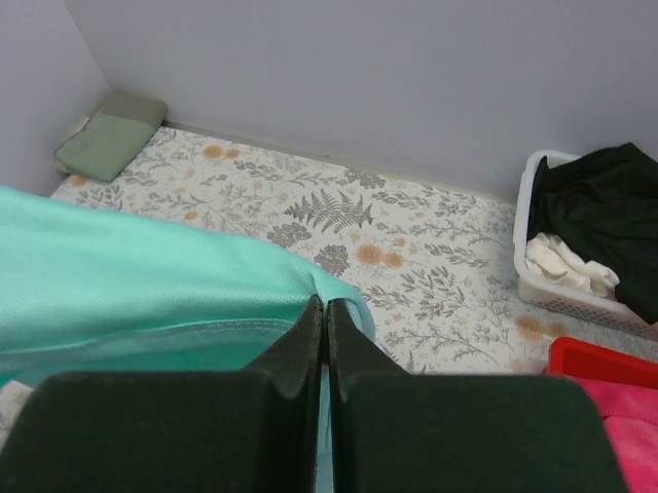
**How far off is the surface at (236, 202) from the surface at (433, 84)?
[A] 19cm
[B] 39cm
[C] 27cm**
[B]

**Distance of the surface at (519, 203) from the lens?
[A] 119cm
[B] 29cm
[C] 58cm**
[C]

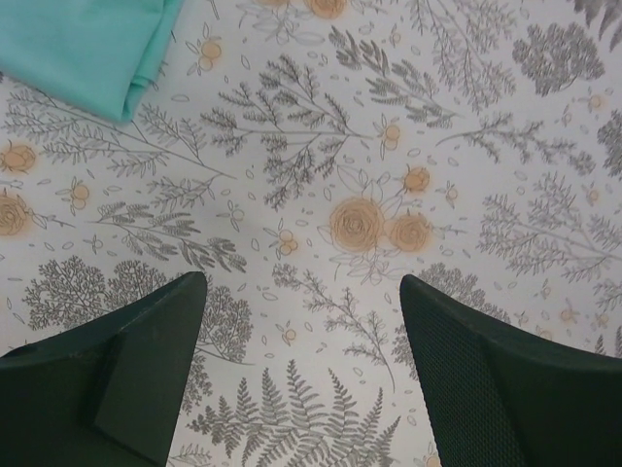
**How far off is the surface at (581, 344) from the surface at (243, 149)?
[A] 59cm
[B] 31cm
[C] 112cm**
[B]

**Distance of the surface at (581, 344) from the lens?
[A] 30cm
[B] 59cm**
[A]

